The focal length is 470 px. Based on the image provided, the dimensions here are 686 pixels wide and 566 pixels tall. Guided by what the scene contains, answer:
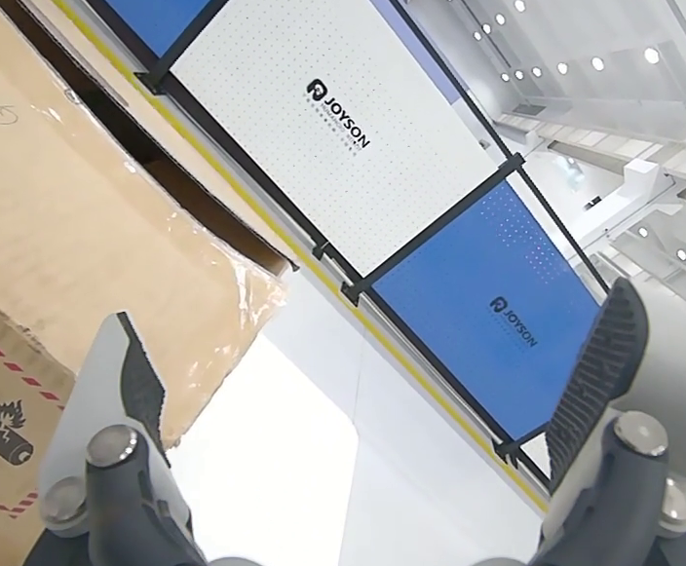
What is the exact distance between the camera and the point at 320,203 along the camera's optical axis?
2.529m

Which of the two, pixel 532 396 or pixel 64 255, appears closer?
pixel 64 255

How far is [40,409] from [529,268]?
8.403ft

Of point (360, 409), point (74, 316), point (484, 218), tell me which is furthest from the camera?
point (484, 218)

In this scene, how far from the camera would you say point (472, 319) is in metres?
2.668

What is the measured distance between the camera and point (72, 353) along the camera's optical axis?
20.0cm

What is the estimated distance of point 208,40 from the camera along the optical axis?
2278 millimetres

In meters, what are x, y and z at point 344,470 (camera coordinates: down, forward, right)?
(0.229, 0.559, -0.001)

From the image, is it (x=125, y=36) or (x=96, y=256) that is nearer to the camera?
(x=96, y=256)

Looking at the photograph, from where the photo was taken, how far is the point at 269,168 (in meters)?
2.489

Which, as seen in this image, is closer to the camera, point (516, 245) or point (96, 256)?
point (96, 256)

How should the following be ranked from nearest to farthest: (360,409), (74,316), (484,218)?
(74,316)
(360,409)
(484,218)

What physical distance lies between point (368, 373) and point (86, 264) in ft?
6.559

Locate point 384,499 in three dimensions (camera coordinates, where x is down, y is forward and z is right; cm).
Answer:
(77.5, 163.6, 13.5)

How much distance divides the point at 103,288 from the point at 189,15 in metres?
2.451

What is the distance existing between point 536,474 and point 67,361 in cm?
334.9

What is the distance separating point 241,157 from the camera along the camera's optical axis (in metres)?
2.491

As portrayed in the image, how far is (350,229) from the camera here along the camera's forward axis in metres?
2.563

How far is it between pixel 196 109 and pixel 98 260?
7.960ft

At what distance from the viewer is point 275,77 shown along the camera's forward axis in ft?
7.571

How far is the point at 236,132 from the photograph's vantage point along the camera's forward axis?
2436 millimetres

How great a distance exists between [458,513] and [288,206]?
5.499 feet

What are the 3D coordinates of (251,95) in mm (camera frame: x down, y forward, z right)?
(-876, 2354, -465)
